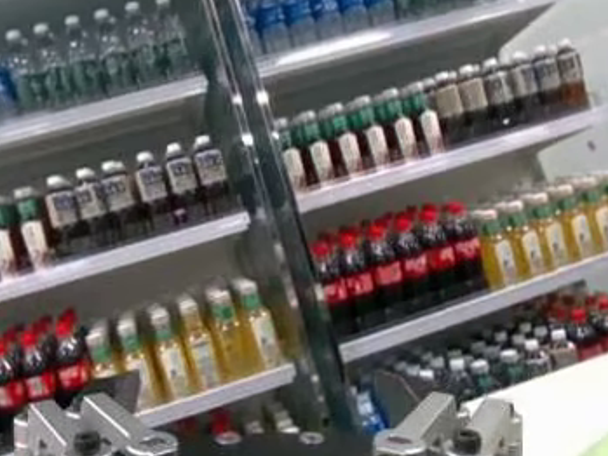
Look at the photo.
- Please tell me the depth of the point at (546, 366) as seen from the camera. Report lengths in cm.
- ~146.0 cm
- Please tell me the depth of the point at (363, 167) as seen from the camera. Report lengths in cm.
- ~145.2 cm
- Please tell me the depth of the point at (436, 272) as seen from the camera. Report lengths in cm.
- ~144.5 cm
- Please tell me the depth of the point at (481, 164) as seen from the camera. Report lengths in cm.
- ~184.1 cm
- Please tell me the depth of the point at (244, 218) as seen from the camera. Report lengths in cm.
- ~131.4 cm
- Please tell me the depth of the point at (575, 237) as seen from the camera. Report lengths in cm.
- ~154.0 cm
